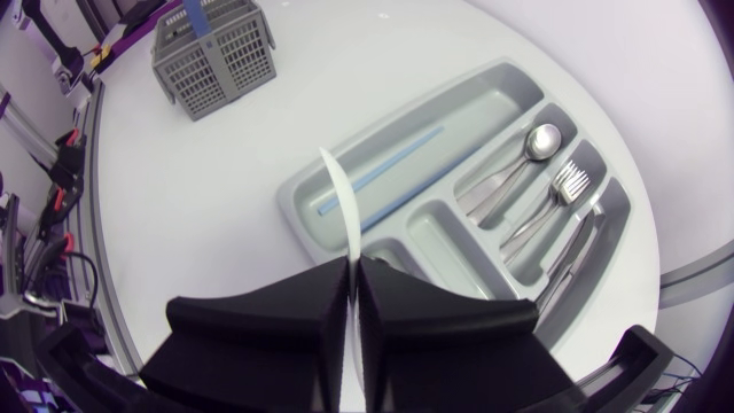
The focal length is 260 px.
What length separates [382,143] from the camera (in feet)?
0.87

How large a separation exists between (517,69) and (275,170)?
1.128 ft

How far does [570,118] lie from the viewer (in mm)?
245

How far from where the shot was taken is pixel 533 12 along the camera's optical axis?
14.56 inches

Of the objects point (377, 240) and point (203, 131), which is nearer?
point (377, 240)

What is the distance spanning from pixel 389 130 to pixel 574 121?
0.25 metres

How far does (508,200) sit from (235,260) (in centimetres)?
29.7

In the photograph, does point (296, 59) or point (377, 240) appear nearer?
point (377, 240)

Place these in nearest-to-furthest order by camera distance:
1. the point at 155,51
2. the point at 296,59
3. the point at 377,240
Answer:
the point at 377,240, the point at 155,51, the point at 296,59

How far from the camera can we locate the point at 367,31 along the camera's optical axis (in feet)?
1.30

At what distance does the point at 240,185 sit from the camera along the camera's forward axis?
273 mm

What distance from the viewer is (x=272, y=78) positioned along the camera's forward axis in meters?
0.34

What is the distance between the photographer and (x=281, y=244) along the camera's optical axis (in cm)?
24.6

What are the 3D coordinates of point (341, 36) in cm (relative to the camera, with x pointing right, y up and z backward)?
(-2.6, 27.0, -38.9)

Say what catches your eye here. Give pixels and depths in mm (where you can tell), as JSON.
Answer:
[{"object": "pale blue stick", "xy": [379, 172], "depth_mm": 274}, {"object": "fork", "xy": [562, 184], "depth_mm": 254}, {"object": "thin white utensil", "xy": [350, 217]}, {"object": "metal spoon", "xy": [533, 143], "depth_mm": 278}]

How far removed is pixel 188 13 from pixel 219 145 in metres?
0.17

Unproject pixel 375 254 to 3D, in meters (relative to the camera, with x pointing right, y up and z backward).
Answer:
(0.017, -0.053, -0.224)

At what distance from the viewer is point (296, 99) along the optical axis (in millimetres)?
325
